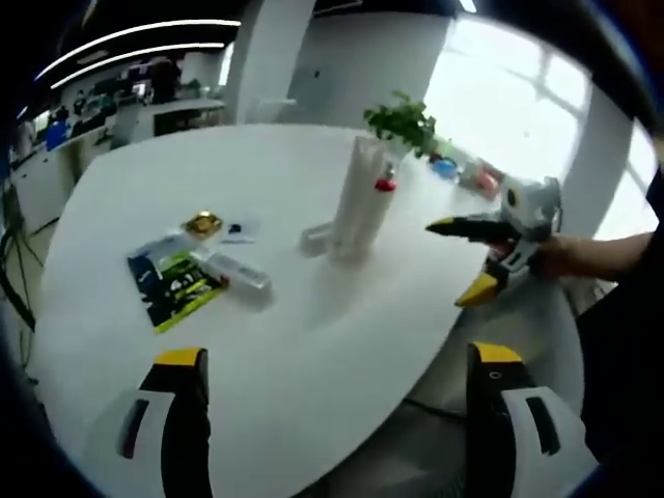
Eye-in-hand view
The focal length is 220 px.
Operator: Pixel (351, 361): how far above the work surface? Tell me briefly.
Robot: Its height is 0.0 centimeters.
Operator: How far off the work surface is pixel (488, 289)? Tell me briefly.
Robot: It's 12.4 centimeters up.
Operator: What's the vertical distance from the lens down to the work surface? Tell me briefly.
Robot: It's 23.2 centimeters up.
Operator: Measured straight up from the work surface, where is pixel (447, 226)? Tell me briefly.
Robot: Its height is 10.7 centimeters.
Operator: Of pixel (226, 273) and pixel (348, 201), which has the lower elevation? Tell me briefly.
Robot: It's pixel (226, 273).
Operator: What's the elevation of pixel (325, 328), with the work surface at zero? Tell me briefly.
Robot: Its height is 0.0 centimeters.
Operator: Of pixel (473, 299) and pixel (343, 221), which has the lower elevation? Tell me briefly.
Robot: Pixel (343, 221) is lower.
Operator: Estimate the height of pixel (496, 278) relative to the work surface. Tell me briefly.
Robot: It's 13.3 centimeters up.
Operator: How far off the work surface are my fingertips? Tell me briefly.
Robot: The drop is 11.6 centimeters.
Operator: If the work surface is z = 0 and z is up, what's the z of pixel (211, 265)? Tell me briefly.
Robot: Its height is 2.7 centimeters.
